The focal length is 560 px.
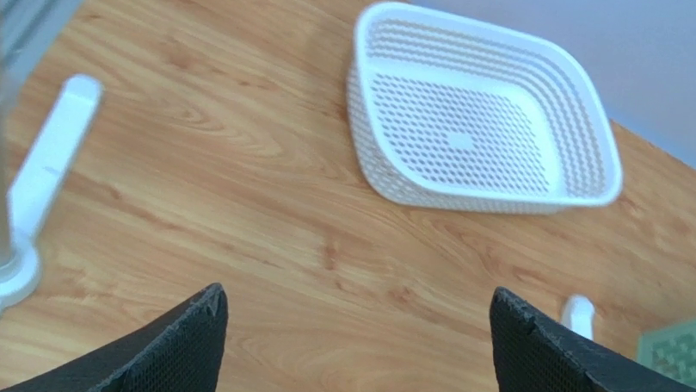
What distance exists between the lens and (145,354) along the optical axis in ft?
0.31

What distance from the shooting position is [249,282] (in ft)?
1.71

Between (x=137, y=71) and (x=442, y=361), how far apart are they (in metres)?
0.43

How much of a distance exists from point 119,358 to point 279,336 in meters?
0.43

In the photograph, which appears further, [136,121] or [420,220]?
[420,220]

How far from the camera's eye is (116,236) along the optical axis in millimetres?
490

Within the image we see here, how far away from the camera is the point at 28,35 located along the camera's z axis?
1.828 feet

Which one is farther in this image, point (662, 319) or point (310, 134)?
point (662, 319)

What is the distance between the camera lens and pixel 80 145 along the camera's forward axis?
0.50 meters

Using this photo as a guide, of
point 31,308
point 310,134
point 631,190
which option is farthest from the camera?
point 631,190

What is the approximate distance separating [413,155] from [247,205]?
21.8 cm

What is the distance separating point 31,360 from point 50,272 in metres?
0.07

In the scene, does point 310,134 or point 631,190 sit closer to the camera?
point 310,134

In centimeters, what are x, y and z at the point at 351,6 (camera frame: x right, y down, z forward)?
(0.5, -24.6, 74.5)

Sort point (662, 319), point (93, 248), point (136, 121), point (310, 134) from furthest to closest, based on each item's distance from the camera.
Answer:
point (662, 319)
point (310, 134)
point (136, 121)
point (93, 248)

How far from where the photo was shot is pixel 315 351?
1.698ft

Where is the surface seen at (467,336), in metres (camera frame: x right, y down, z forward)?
(0.130, 0.152, 0.594)

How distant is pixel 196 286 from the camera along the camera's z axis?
1.639ft

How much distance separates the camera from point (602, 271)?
72.5cm

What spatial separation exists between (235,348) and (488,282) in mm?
304

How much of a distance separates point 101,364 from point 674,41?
86.8 centimetres

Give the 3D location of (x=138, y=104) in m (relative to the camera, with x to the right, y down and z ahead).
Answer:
(-0.204, -0.088, 0.556)

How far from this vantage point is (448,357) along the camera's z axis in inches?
22.57
